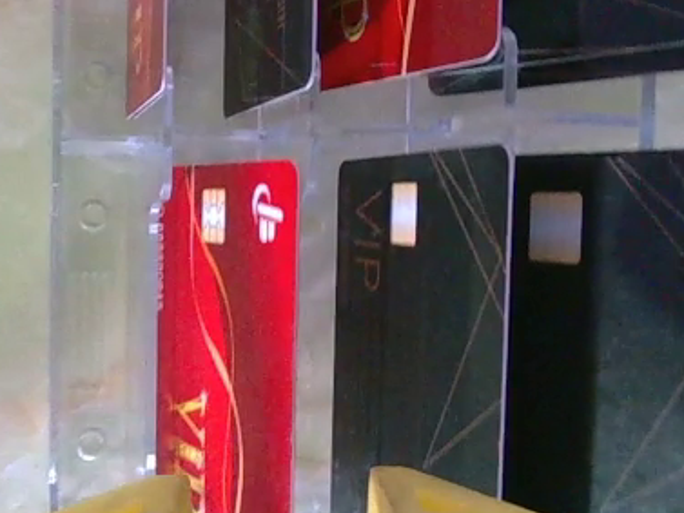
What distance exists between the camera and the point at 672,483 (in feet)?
0.351

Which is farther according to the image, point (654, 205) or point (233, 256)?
point (233, 256)

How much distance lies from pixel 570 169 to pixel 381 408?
5.5 cm

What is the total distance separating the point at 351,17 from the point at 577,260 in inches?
2.32

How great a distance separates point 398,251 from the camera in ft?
0.427

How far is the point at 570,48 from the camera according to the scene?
113mm

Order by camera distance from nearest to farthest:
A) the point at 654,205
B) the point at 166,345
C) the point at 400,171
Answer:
the point at 654,205 → the point at 400,171 → the point at 166,345

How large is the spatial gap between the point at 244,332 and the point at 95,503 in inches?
2.34

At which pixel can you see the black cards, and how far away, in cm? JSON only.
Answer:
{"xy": [635, 356], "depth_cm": 11.0}

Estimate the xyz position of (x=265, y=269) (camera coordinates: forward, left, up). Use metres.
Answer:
(0.131, 0.014, -0.002)

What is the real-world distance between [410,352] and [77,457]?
109mm

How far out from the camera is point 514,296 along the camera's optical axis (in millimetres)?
122

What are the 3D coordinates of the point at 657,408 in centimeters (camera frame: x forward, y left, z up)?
(10.8, -4.5, -2.2)

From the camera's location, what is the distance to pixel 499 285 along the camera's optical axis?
0.112 meters

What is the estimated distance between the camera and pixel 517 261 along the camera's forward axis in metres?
0.121

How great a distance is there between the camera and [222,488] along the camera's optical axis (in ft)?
0.476

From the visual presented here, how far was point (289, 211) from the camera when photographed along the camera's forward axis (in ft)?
0.410

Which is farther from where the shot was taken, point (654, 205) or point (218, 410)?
point (218, 410)
